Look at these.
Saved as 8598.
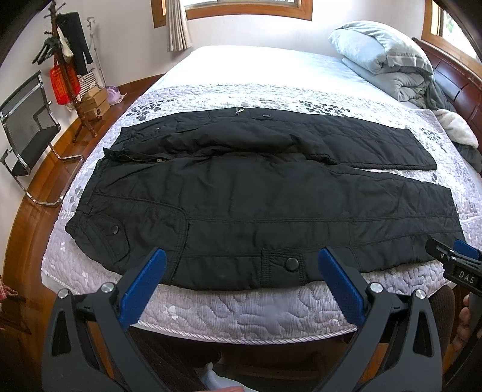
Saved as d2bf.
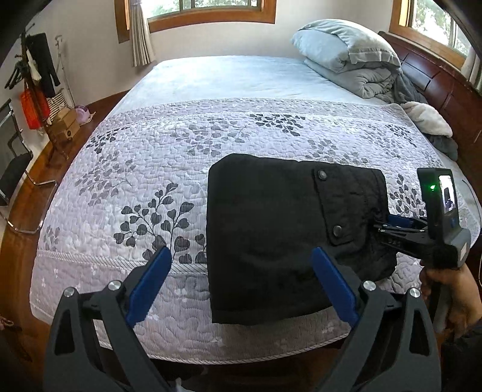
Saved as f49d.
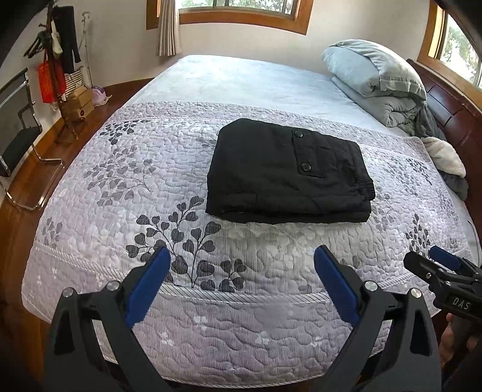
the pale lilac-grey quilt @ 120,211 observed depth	27.1 cm
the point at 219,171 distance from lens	29.7 cm
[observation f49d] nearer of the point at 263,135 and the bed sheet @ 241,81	the point at 263,135
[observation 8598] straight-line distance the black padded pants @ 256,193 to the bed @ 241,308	15.0 cm
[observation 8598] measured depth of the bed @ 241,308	18.1 cm
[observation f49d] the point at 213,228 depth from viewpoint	27.9 cm
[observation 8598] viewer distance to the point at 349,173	28.4 cm
